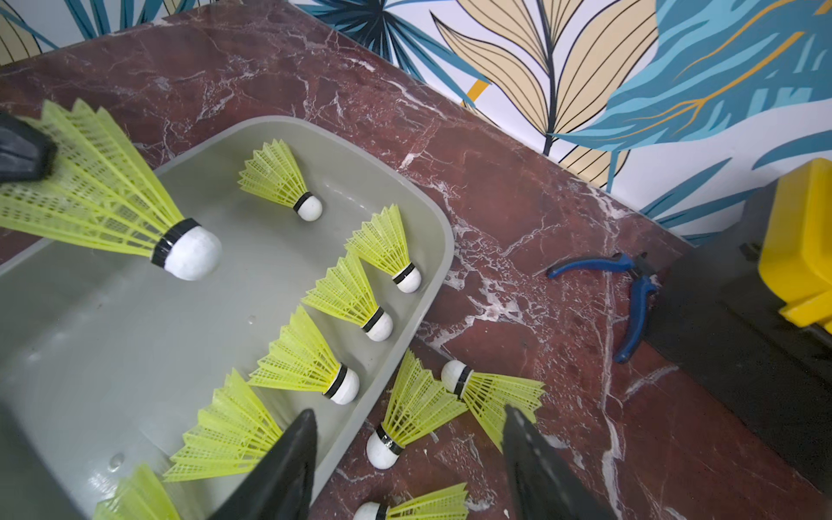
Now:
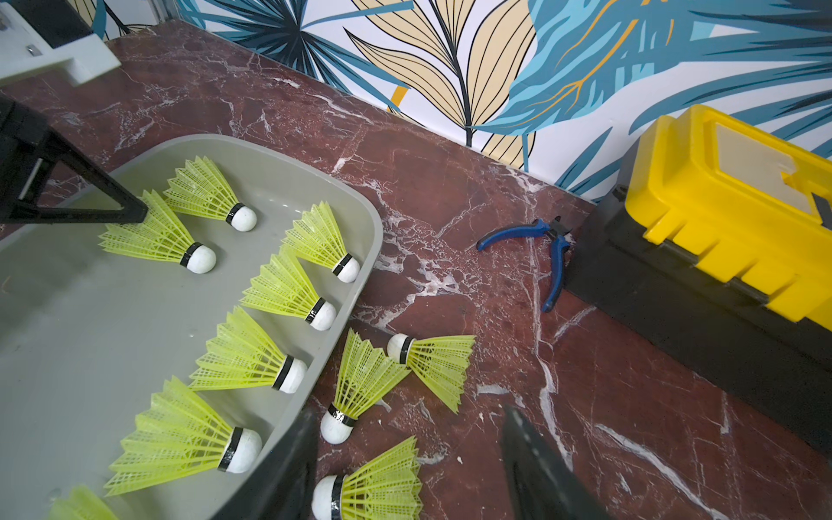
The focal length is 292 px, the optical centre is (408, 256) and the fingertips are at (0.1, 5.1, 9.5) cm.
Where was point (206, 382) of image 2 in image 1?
[263, 382]
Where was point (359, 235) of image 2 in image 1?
[422, 242]
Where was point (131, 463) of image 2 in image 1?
[190, 457]
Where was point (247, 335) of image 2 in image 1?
[307, 339]
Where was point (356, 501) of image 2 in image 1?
out of view
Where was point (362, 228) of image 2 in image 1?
[428, 236]
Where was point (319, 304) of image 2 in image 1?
[377, 315]
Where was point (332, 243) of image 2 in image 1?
[397, 250]
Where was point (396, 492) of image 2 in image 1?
out of view
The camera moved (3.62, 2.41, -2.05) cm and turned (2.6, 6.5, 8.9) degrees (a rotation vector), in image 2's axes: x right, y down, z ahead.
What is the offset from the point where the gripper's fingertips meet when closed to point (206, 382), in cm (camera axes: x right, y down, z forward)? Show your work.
In image 1: (263, 382)
Lens distortion: small
With the camera's turn undone = (263, 382) rotated by (-2.6, -6.5, -8.9) degrees = (240, 432)
Shift in y = 432 - 382 = 50 px
Pixels from centre = 432 - 256 = 176 px
Depth = (focal length × move down - pixels from centre × move ahead) / shift = (292 × 2.41 - 176 × (-2.05)) / 50 = (703.72 - (-360.8)) / 50 = 1064.52 / 50 = 21.3 cm
Right of the camera ≈ -14.8 cm
Down from the camera ≈ 8.6 cm
Offset = (right, down, depth) - fingertips = (-14.8, 8.6, 21.3) - (0.1, 5.1, 9.5) = (-14.9, 3.5, 11.8) cm
Between the fingers? no
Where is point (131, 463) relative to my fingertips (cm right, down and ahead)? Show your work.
In image 1: (190, 457)
Lens distortion: small
With the camera's turn undone = (190, 457) rotated by (-2.6, -6.5, -8.9) degrees = (165, 537)
Shift in y = 537 - 463 = 74 px
Pixels from centre = 537 - 256 = 281 px
Depth = (focal length × move down - pixels from centre × move ahead) / shift = (292 × 2.41 - 281 × (-2.05)) / 74 = (703.72 - (-576.05)) / 74 = 1279.77 / 74 = 17.3 cm
Right of the camera ≈ -16.5 cm
Down from the camera ≈ 11.5 cm
Offset = (right, down, depth) - fingertips = (-16.5, 11.5, 17.3) - (0.1, 5.1, 9.5) = (-16.6, 6.4, 7.8) cm
Between the fingers? no
